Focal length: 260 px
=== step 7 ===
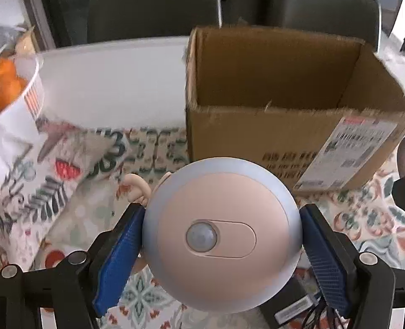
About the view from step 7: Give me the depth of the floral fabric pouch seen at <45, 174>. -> 28.0 centimeters
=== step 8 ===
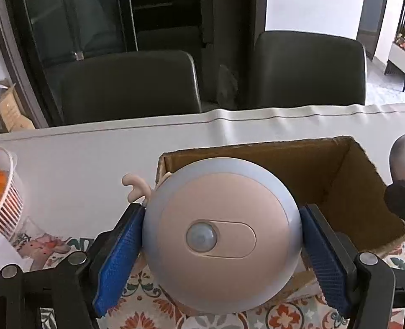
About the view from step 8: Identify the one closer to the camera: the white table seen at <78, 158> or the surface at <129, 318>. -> the surface at <129, 318>
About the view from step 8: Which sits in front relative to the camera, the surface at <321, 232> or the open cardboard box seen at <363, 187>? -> the surface at <321, 232>
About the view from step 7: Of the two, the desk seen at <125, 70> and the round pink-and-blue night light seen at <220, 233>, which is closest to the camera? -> the round pink-and-blue night light
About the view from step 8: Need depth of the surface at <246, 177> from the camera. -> 10.5 centimeters
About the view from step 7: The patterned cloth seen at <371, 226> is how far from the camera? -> 28.6 centimeters
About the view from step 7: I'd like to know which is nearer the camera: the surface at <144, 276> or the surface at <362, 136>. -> the surface at <362, 136>
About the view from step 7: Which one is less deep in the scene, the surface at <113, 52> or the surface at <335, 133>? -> the surface at <335, 133>
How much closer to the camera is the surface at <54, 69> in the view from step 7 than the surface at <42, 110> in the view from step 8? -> 106.1 centimeters
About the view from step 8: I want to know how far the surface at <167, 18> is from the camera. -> 280.2 centimeters
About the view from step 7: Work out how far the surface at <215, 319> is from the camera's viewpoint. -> 24.0 centimeters
